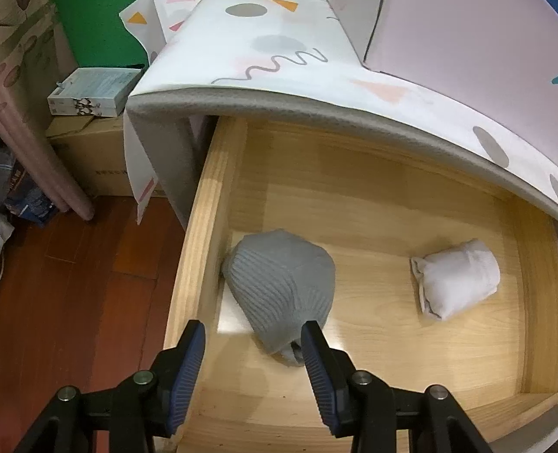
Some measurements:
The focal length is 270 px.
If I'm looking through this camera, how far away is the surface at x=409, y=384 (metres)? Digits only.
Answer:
0.192
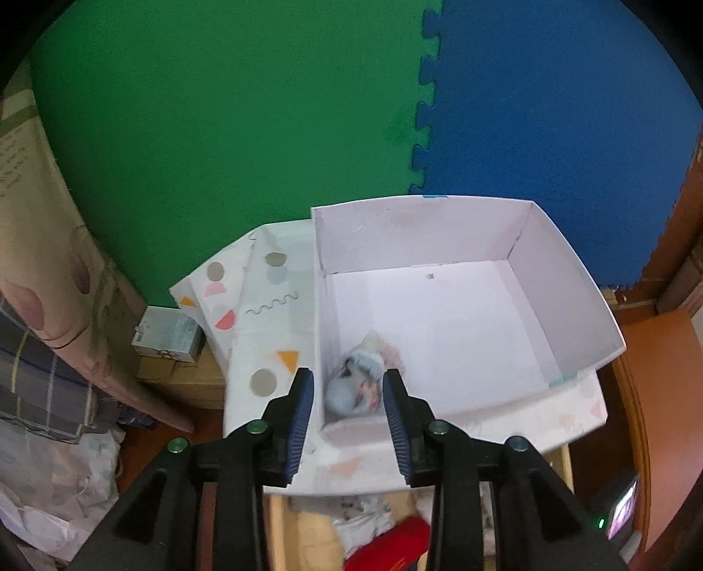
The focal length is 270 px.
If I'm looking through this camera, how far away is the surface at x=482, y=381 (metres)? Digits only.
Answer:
0.267
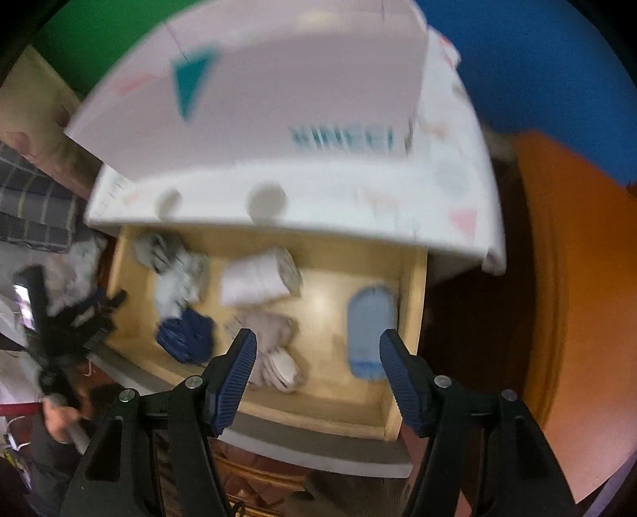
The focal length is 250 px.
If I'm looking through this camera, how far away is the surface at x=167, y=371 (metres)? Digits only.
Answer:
0.235
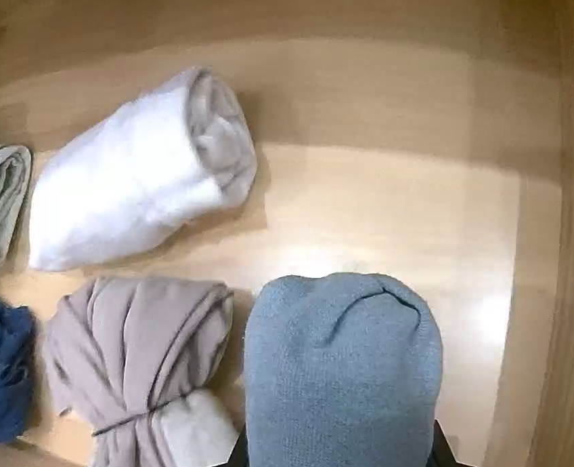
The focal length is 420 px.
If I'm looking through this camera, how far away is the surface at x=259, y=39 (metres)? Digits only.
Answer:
0.226
